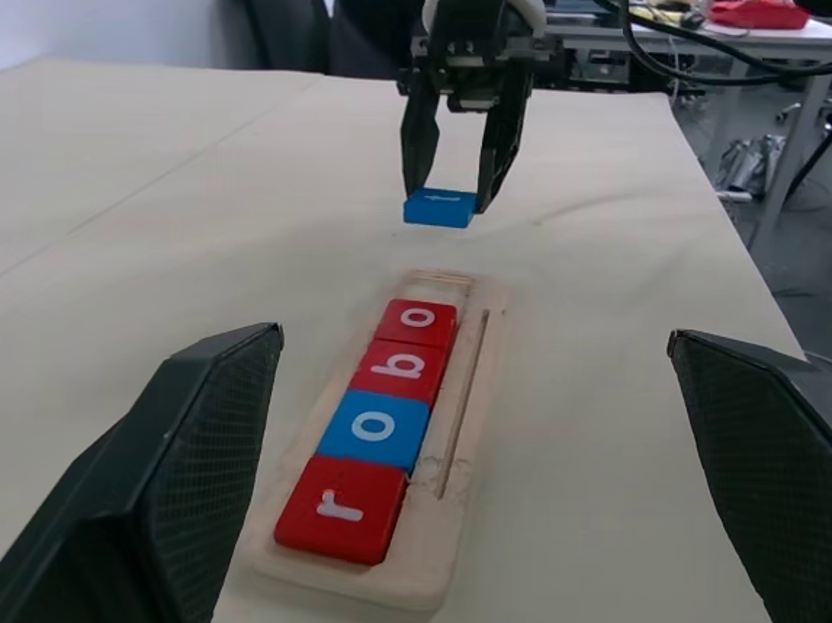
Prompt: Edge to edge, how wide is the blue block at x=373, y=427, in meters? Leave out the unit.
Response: 0.032

